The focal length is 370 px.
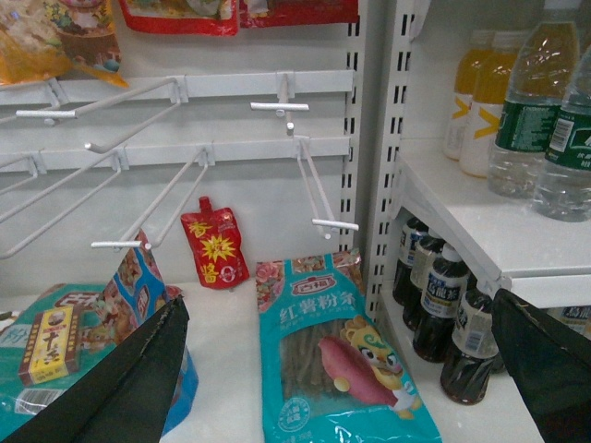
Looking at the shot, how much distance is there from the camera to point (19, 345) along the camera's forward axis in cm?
48.6

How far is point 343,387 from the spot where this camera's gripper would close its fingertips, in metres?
0.397

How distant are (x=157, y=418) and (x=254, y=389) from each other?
459mm

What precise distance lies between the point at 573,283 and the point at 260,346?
394 millimetres

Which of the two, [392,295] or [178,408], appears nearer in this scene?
[178,408]

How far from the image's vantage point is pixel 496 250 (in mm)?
359

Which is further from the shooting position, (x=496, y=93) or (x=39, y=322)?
(x=39, y=322)

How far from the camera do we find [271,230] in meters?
0.685

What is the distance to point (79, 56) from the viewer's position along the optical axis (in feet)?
1.510

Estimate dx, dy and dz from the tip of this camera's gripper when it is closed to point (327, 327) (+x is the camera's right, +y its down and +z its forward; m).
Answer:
(0.027, 0.118, 0.441)

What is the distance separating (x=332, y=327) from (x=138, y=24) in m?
0.476

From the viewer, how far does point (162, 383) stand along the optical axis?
8.3 cm

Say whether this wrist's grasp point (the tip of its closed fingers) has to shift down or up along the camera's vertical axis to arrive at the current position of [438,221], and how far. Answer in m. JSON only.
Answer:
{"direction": "up", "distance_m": 0.034}

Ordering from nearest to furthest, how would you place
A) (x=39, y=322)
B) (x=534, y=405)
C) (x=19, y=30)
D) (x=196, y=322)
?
(x=534, y=405)
(x=19, y=30)
(x=39, y=322)
(x=196, y=322)

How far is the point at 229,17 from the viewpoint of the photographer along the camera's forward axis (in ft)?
1.544

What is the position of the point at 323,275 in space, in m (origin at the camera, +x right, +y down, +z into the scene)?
(0.037, 0.080, 0.659)

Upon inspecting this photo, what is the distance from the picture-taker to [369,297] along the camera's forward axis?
0.798 metres

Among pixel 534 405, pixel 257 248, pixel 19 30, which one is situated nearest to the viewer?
pixel 534 405

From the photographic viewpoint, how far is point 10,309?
65.6 centimetres

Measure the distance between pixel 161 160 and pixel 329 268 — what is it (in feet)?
1.113

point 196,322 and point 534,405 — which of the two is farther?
point 196,322

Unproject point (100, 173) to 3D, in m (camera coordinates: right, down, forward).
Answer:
(-0.320, -0.092, 0.585)

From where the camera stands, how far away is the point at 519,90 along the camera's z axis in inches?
16.13

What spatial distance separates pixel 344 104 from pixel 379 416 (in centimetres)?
44.9

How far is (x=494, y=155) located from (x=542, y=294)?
20.1 centimetres

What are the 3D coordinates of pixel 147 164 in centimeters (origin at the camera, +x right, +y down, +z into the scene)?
(-23.9, -10.2, 56.9)

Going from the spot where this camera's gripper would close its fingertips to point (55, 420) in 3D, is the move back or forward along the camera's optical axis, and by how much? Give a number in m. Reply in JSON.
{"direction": "back", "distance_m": 0.039}
